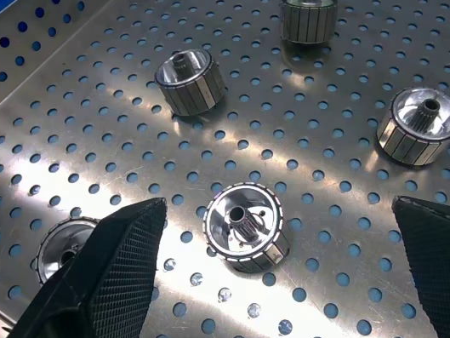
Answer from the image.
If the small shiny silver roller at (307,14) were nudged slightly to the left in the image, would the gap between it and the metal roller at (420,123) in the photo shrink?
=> no
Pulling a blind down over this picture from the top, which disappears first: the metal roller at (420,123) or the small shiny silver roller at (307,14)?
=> the small shiny silver roller
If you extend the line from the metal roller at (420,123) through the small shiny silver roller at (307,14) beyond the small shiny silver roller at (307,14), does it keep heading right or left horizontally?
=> left
